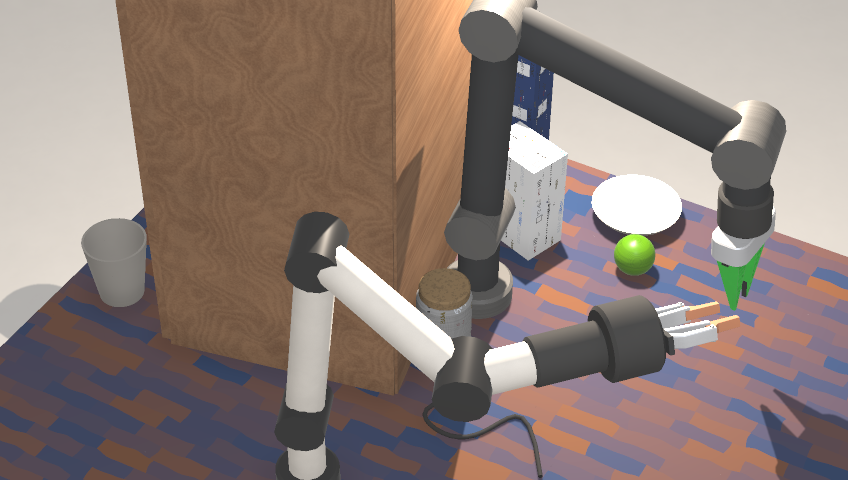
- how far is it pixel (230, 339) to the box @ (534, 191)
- ~45 cm
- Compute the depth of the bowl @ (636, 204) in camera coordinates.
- ~245 cm
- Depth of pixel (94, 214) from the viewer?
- ~344 cm
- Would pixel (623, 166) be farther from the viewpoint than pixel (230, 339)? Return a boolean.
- True
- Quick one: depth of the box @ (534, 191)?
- ~228 cm
